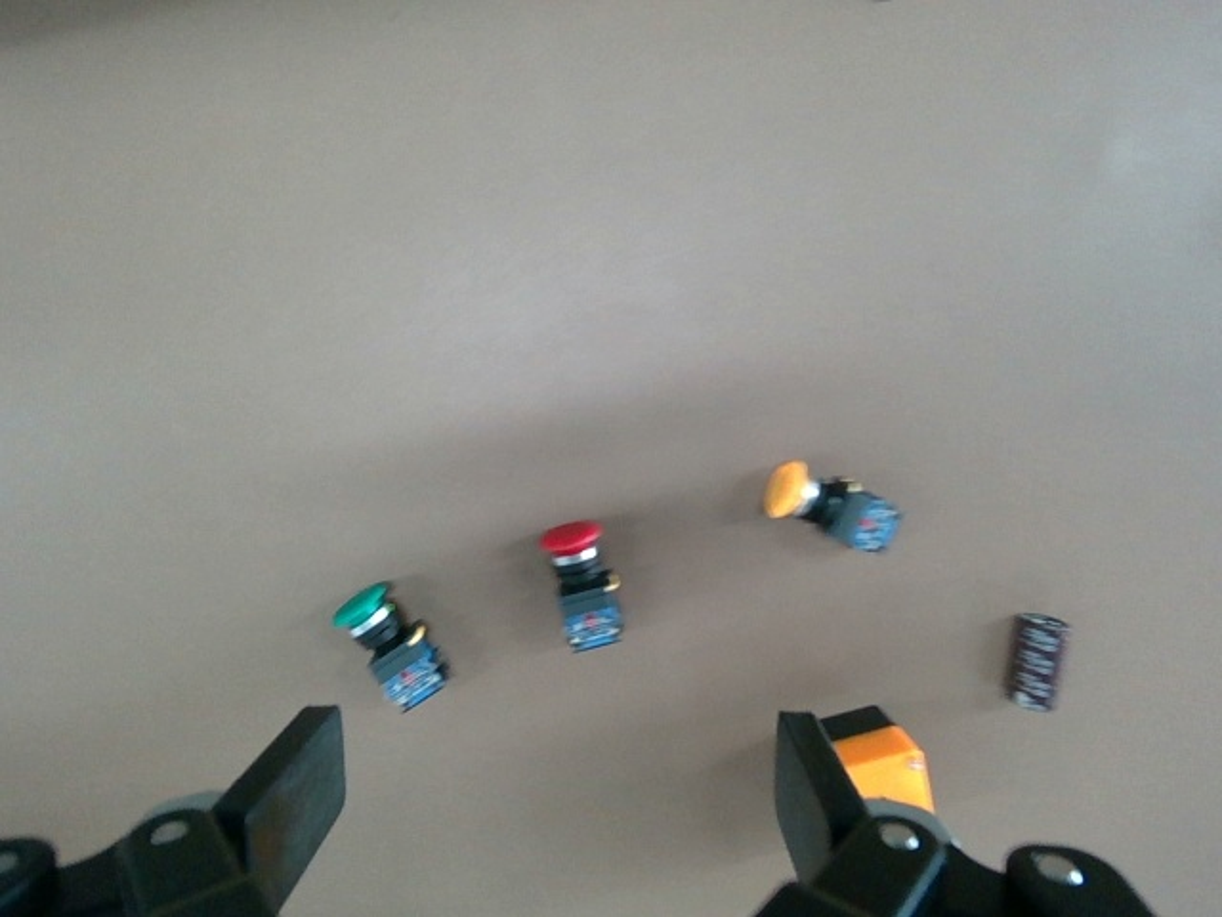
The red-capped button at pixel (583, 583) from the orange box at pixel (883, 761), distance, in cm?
22.3 centimetres.
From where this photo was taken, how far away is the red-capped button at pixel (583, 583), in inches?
18.9 inches.
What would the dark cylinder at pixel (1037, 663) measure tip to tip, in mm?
66 millimetres.
